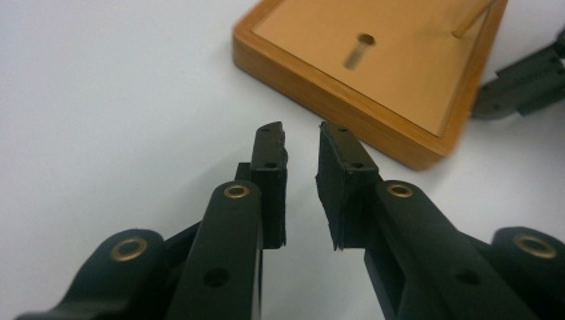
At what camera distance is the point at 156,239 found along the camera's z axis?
61 mm

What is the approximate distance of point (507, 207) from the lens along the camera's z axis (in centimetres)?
15.3

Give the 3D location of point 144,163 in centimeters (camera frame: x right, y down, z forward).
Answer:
(-6.5, 0.1, 13.5)

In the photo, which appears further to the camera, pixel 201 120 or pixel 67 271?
pixel 201 120

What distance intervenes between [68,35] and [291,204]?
15.5 cm

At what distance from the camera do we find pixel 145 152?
137 mm

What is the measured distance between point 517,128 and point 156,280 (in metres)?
0.217

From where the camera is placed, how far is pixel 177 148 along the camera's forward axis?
141mm

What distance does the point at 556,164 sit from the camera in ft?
0.563

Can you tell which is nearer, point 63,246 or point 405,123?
point 63,246

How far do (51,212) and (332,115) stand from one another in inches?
5.30

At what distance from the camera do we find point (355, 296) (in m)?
0.124

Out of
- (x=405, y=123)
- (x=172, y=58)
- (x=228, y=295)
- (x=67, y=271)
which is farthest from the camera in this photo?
(x=172, y=58)

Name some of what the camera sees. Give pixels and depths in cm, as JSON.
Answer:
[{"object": "board", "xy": [372, 74], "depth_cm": 14.8}]

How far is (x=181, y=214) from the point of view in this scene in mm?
128

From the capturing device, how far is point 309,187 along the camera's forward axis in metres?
0.143

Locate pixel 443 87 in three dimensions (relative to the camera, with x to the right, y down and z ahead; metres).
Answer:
(0.085, -0.038, 0.152)

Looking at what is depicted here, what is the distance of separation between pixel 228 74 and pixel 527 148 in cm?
18.4
